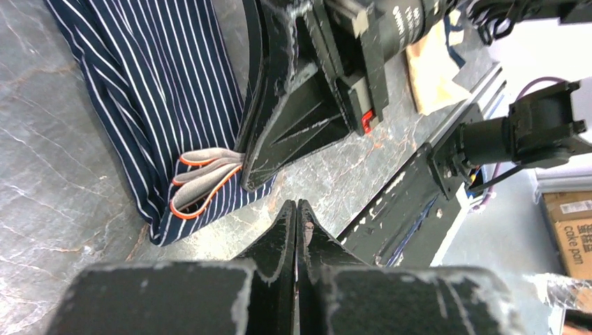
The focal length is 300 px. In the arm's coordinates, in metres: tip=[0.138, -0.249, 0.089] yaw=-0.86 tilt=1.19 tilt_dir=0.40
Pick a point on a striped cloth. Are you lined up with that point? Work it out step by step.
Striped cloth: at (146, 45)
Spot straight below the gripper: (232, 212)
Gap right in the image: about -0.063 m
Gap up in the image: about 0.100 m
Image right, in the arm's axes = (cos(yaw), sin(yaw)) = (cos(-0.86), sin(-0.86)) = (0.652, -0.758)
Image up, in the arm's axes = (-sin(yaw), cos(yaw)) = (0.758, 0.652)
Move = gap right * image right + gap up * image up = -0.063 * (0.652, -0.758) + 0.100 * (0.758, 0.652) = (0.035, 0.113) m
New position = tip + move = (0.138, -0.249) + (0.035, 0.113) = (0.173, -0.136) m
Length of the move = sqrt(0.035^2 + 0.113^2) = 0.118 m
Lined up (within 0.02 m)? 0.118 >= 0.02, so no
